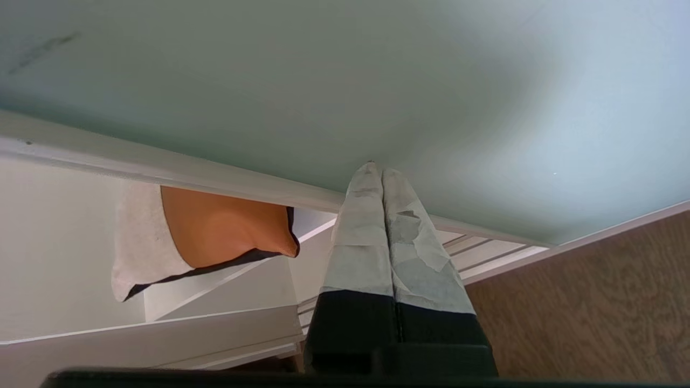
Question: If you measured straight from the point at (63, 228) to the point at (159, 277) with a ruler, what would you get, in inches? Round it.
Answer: around 12 in

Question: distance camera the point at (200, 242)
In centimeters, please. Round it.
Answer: around 47 cm

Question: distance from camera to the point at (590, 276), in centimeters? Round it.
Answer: around 74 cm

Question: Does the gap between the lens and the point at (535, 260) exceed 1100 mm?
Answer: no

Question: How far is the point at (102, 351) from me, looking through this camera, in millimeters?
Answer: around 661 mm

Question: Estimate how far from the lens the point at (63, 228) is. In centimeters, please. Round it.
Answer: around 68 cm

